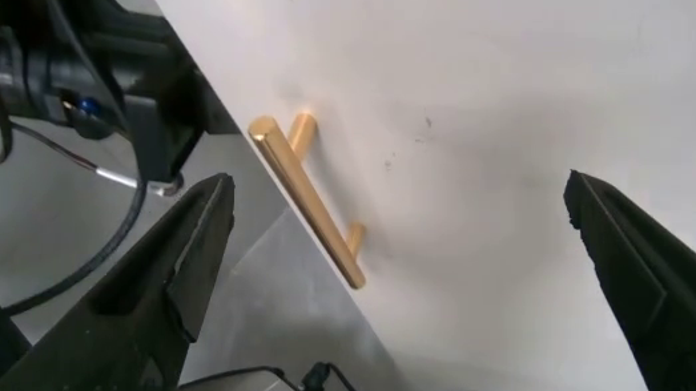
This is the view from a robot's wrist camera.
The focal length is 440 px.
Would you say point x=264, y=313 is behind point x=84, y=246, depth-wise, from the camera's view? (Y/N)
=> Y
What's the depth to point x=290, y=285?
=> 0.922 metres
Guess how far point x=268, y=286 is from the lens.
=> 0.935 metres
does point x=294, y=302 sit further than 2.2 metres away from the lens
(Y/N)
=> N
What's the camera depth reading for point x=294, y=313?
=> 0.890 metres
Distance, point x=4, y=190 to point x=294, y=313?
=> 0.518 metres
